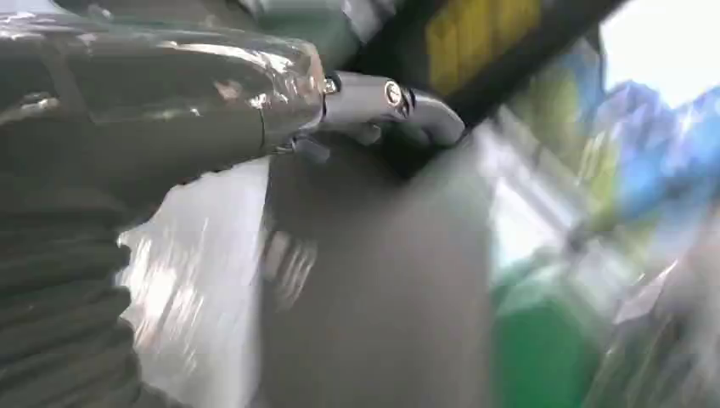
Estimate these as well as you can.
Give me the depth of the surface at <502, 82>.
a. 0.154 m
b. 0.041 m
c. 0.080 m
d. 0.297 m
d.
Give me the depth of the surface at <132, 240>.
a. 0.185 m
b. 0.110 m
a.
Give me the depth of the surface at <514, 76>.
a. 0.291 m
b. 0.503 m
a.
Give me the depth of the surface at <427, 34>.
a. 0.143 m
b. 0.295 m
b.
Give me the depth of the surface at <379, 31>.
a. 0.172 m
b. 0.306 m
b.
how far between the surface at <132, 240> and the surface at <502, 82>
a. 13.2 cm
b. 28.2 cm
b.
